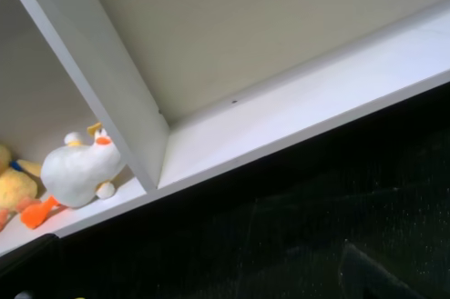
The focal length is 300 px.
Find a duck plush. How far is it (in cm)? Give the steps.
Position in the image: (7, 185)
Opposite edges: (3, 227), (5, 147)
Apparent span = √((5 - 3)² + (227 - 147)²) = 80 px
Real span ≈ 12.6 cm
Depth = focal length · real span / apparent span = 300 · 12.6 / 80 = 47.2 cm
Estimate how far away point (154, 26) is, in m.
0.449
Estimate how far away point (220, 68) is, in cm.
48.3
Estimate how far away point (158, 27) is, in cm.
44.9
